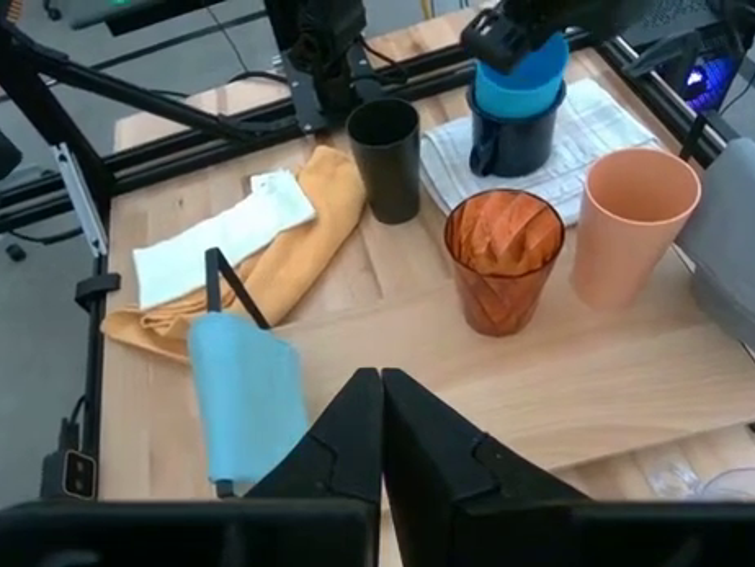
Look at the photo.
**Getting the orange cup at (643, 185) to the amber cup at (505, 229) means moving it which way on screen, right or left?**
Left.

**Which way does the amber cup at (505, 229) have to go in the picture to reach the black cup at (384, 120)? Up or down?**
Up.

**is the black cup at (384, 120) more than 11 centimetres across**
No.

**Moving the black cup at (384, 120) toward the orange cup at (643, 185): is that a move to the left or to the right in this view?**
Right.

